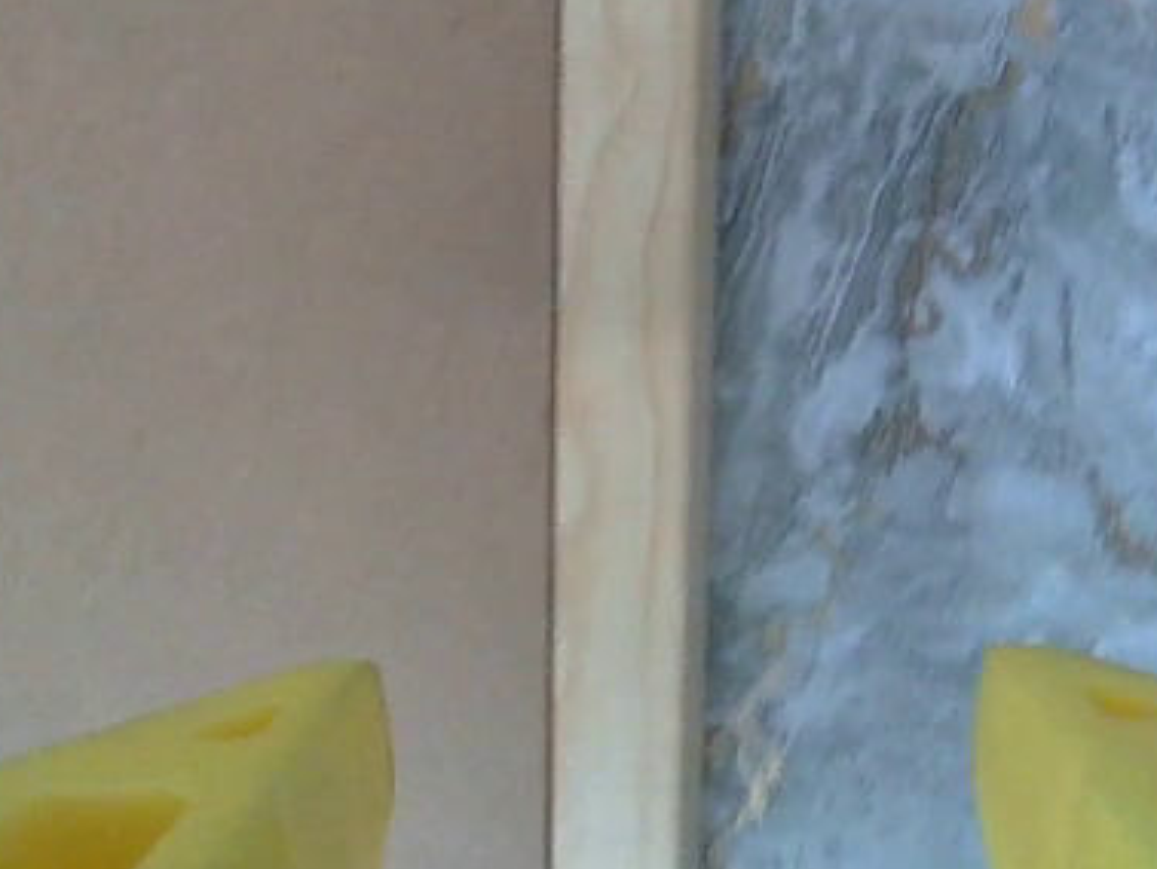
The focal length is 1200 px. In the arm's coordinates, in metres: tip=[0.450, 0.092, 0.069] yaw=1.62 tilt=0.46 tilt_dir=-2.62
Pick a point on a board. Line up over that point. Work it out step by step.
Board: pixel (197, 4)
Going straight down, the gripper lands at: (772, 539)
Offset right in the picture ≈ -0.070 m
Offset up in the picture ≈ 0.067 m
Picture right, in the arm's axes = (cos(yaw), sin(yaw)) = (cos(1.62), sin(1.62)) = (-0.049, 0.999)
Picture up, in the arm's axes = (-sin(yaw), cos(yaw)) = (-0.999, -0.049)
Move = offset right × picture right + offset up × picture up = -0.070 × (-0.049, 0.999) + 0.067 × (-0.999, -0.049) = (-0.064, -0.073) m
Target = tip + move = (0.450, 0.092) + (-0.064, -0.073) = (0.386, 0.019) m
Distance to move = √((-0.064)² + (-0.073)²) = 0.097 m
Lined up before moving (within 0.02 m)? 0.097 ≥ 0.02, so no
